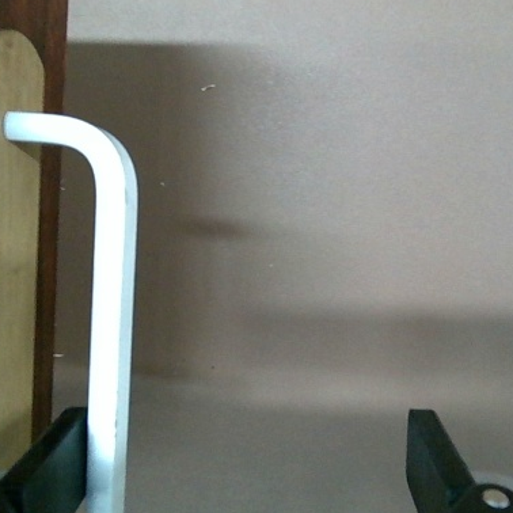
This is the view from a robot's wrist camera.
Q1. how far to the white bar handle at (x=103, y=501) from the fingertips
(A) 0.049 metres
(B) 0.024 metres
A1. (A)

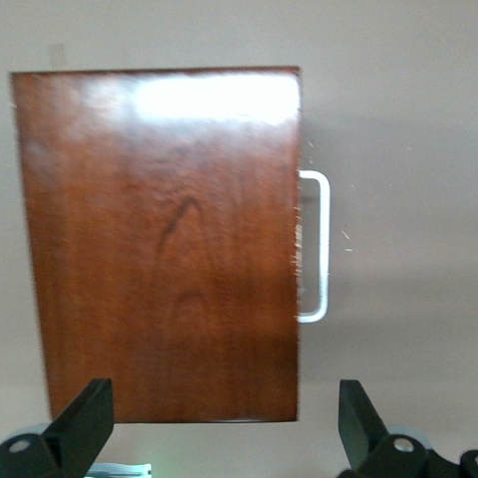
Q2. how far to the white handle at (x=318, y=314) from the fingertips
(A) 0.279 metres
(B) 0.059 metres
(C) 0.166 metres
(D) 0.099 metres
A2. (A)

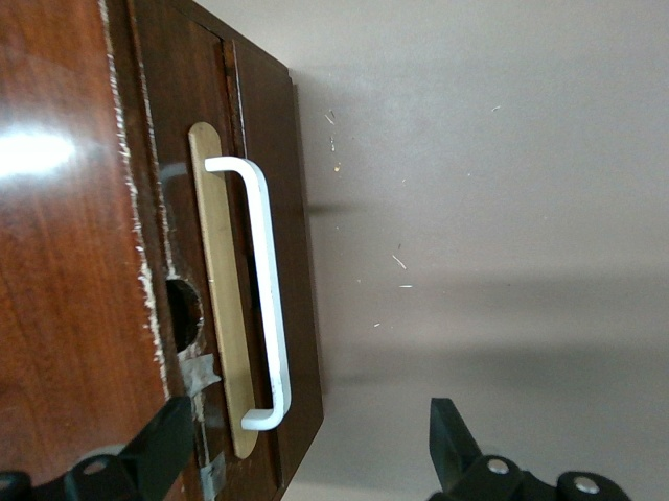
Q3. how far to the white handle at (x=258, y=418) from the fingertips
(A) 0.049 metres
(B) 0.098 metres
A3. (B)

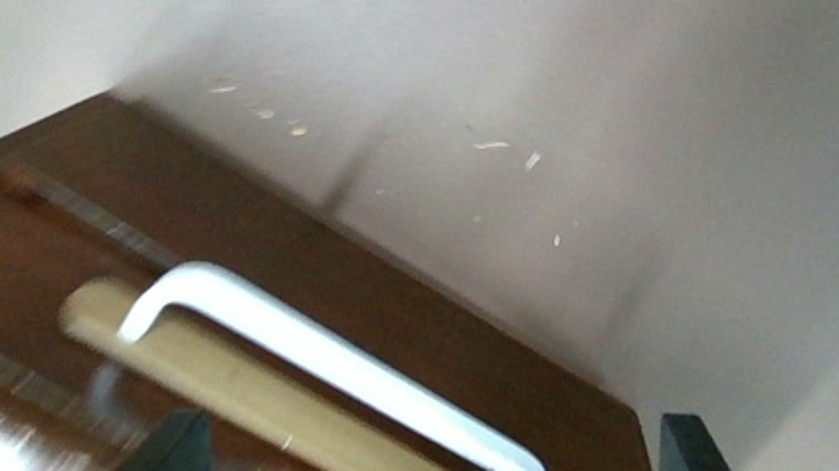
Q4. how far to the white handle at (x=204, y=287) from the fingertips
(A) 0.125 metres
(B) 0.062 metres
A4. (A)

